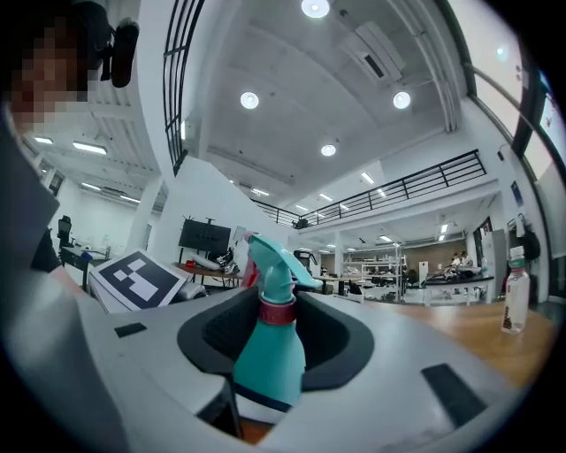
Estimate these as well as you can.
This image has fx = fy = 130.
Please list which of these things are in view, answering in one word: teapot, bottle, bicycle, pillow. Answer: Bottle
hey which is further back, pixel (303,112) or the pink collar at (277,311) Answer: pixel (303,112)
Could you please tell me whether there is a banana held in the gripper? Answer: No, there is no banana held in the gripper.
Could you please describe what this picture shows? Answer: A wide-angle view shows a teal spray bottle at a grey and black gripper, in a large white room with a high ceiling, round lights and a railed upper level.
